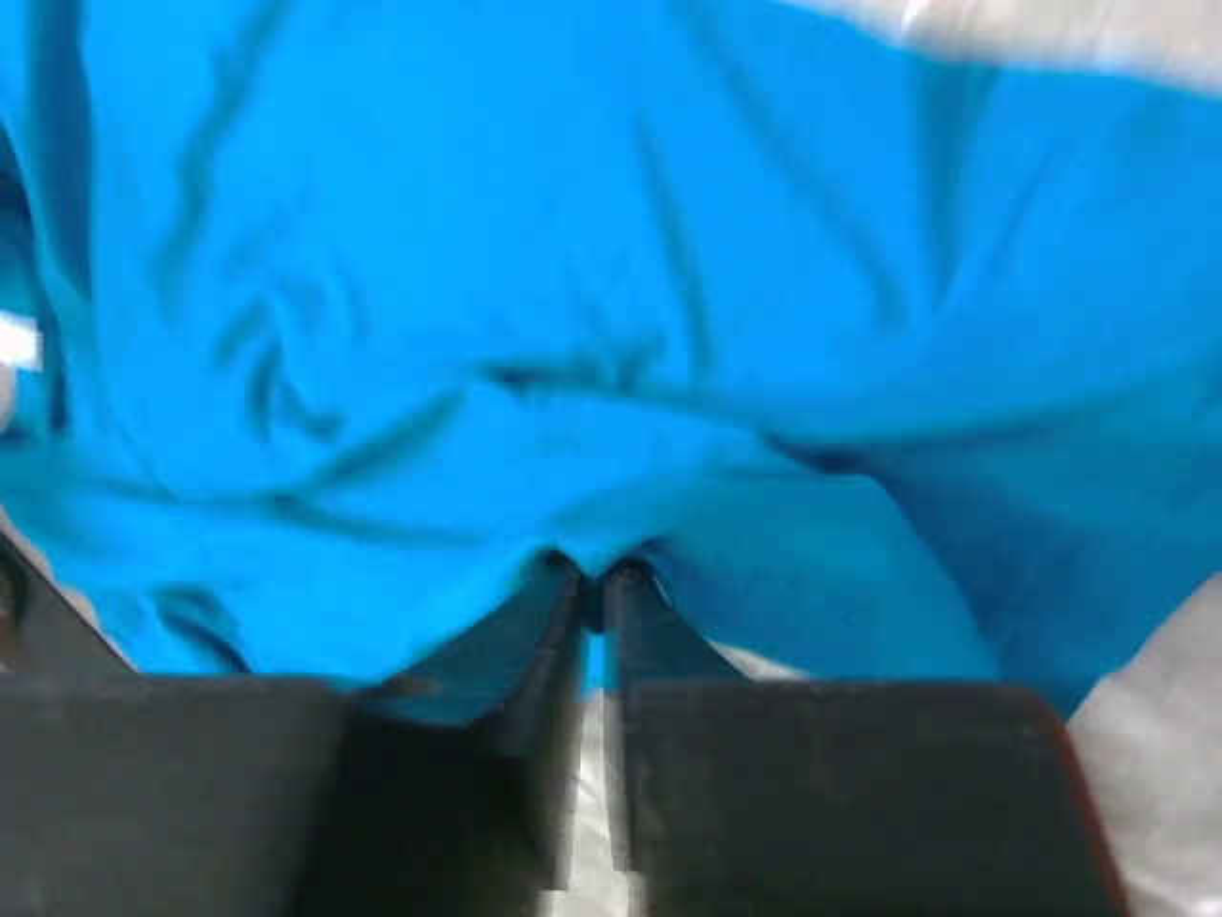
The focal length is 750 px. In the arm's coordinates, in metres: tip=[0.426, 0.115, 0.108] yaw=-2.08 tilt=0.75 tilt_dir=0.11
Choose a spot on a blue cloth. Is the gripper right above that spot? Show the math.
Blue cloth: pixel (766, 300)
Spot straight below the gripper: (748, 447)
Gap right in the picture ≈ 0.002 m
Gap up in the picture ≈ 0.042 m
Picture right, in the arm's axes = (cos(yaw), sin(yaw)) = (cos(-2.08), sin(-2.08)) = (-0.487, -0.873)
Picture up, in the arm's axes = (-sin(yaw), cos(yaw)) = (0.873, -0.487)
Move = gap right * picture right + gap up * picture up = 0.002 * (-0.487, -0.873) + 0.042 * (0.873, -0.487) = (0.036, -0.022) m
Target = tip + move = (0.426, 0.115) + (0.036, -0.022) = (0.462, 0.093) m
Length of the move = sqrt(0.036^2 + (-0.022)^2) = 0.042 m
Lined up (within 0.02 m)? 0.042 >= 0.02, so no
